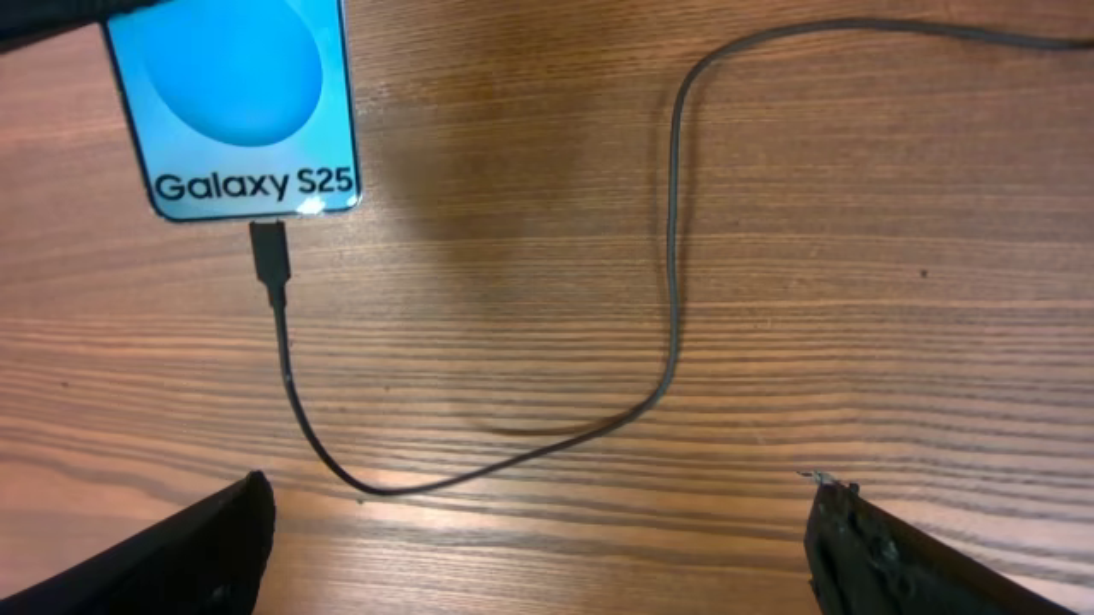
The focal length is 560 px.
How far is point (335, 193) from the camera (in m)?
0.196
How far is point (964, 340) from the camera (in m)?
0.261
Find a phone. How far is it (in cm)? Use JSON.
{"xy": [229, 65], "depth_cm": 17.4}
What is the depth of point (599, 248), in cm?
29.7
